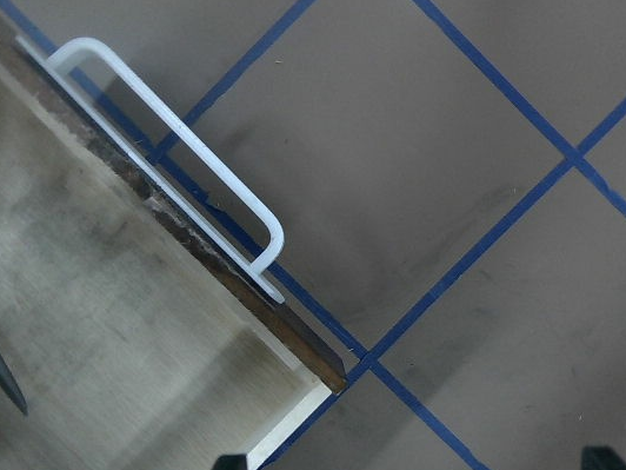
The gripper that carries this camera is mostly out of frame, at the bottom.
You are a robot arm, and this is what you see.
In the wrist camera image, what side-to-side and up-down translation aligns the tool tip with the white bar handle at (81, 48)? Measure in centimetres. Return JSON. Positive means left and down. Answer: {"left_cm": 17.4, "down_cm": -16.1}
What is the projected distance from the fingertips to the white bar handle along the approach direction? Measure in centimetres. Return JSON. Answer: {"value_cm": 15.8}
